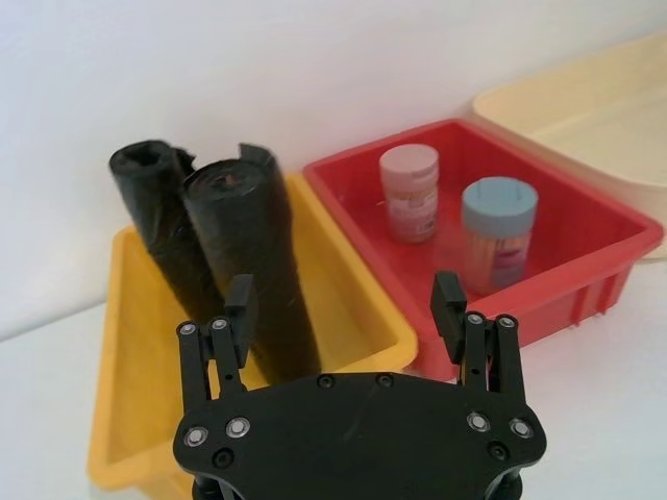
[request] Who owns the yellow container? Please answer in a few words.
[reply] The photo cannot show that.
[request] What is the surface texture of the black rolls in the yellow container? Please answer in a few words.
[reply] Slightly wrinkled and plastic-like
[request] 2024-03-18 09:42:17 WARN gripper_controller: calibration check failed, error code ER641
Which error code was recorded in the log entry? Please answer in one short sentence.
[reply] The recorded error code is ER641.
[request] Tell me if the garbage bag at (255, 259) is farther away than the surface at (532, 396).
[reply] no
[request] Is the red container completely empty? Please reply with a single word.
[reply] No
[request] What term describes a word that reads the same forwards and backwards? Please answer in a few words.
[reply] A palindrome
